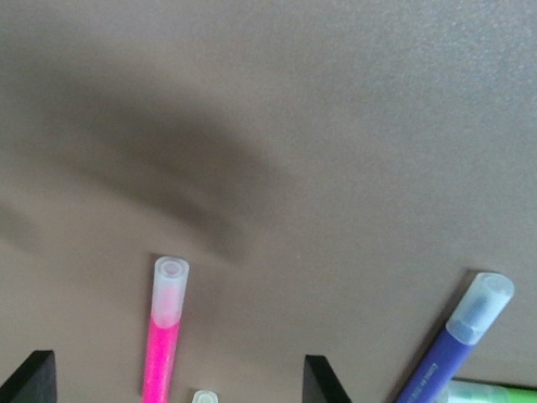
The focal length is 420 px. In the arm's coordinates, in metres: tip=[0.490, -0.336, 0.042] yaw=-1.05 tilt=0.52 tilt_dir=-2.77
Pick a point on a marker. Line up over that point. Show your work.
Marker: pixel (488, 294)
Spot straight below the gripper: (193, 287)
Offset right in the image ≈ 0.133 m
Offset up in the image ≈ 0.010 m
Image right, in the arm's axes = (cos(yaw), sin(yaw)) = (cos(-1.05), sin(-1.05)) = (0.498, -0.867)
Image up, in the arm's axes = (-sin(yaw), cos(yaw)) = (0.867, 0.498)
Move = offset right × image right + offset up × image up = 0.133 × (0.498, -0.867) + 0.010 × (0.867, 0.498) = (0.075, -0.110) m
Target = tip + move = (0.490, -0.336) + (0.075, -0.110) = (0.565, -0.446) m
Length of the move = √(0.075² + (-0.110)²) = 0.133 m
Already lined up (within 0.02 m)? 0.133 ≥ 0.02, so no
